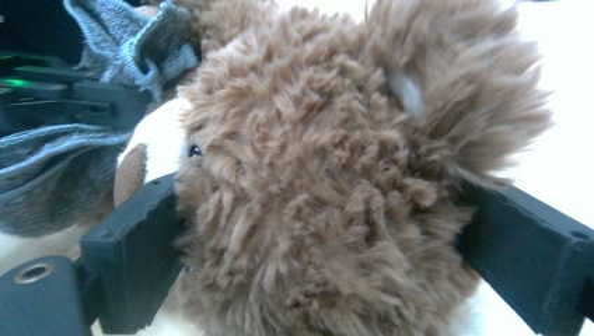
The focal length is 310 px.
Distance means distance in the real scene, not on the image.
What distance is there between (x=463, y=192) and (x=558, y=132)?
0.141 metres

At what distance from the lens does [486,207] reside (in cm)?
7.3

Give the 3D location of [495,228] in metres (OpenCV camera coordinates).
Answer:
(0.047, 0.014, 0.071)

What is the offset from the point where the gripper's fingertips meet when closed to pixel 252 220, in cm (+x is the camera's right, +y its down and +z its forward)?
(-1.9, 0.6, -4.2)

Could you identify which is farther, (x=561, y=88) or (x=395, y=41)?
(x=561, y=88)

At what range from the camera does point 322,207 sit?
0.069 meters

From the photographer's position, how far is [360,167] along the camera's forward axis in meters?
0.068

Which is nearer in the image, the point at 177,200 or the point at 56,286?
the point at 56,286

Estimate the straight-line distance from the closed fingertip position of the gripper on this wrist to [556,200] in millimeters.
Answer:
119

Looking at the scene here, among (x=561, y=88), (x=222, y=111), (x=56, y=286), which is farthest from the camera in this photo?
(x=561, y=88)

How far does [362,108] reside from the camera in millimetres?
68

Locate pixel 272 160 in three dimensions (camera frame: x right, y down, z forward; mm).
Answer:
(-5, -2, 69)

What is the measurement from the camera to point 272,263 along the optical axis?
70 millimetres

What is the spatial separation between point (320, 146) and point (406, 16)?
0.035m

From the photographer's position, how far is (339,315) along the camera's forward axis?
0.070 metres

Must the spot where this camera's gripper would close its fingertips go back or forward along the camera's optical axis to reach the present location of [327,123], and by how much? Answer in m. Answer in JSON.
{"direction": "back", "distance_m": 0.043}

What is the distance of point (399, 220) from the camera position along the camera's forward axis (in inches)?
2.74

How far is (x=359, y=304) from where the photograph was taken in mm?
70

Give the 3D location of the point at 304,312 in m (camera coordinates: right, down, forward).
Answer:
(0.002, 0.034, 0.071)

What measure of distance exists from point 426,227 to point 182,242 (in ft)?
0.201

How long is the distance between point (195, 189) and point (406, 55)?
6.0 cm

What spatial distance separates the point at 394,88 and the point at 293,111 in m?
0.024

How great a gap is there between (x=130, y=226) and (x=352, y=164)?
5.0 cm

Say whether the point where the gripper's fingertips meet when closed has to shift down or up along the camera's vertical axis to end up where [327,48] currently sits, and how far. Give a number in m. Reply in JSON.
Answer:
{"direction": "up", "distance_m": 0.035}

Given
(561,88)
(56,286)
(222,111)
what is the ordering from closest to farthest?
(56,286), (222,111), (561,88)

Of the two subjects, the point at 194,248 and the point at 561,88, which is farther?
the point at 561,88

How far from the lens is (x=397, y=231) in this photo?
0.229ft
